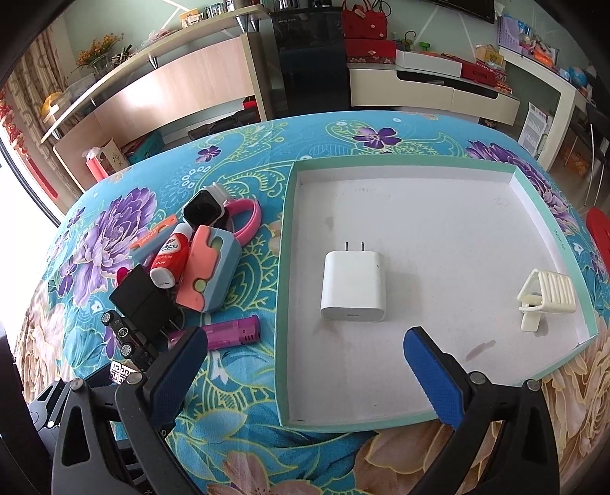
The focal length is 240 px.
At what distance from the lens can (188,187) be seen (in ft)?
0.891

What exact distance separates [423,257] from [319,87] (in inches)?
45.19

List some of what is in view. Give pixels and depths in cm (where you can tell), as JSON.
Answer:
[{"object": "red stool", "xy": [599, 229]}, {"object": "white charger", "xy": [353, 286], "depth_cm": 14.3}, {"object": "cream rack", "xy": [545, 295]}, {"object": "white tray", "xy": [284, 244], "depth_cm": 17.2}]

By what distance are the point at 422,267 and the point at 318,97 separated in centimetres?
116.5

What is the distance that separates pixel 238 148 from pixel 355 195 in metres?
0.190

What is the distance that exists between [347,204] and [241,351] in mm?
160

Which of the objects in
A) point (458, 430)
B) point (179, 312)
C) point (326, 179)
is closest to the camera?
point (458, 430)

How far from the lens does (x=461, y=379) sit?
2.39 inches

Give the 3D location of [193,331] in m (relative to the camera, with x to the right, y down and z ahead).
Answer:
(-0.050, 0.031, 0.094)

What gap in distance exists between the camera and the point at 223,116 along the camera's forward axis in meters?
1.311

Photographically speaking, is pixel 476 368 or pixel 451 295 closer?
pixel 476 368

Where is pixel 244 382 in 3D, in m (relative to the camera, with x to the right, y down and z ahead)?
(-0.042, 0.084, 0.143)

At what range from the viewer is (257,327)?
16.1 cm

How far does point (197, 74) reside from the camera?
883 mm

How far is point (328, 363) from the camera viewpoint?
0.473 ft

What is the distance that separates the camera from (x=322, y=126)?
0.300m

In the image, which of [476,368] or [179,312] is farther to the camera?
[179,312]

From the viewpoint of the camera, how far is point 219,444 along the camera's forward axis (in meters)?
0.117
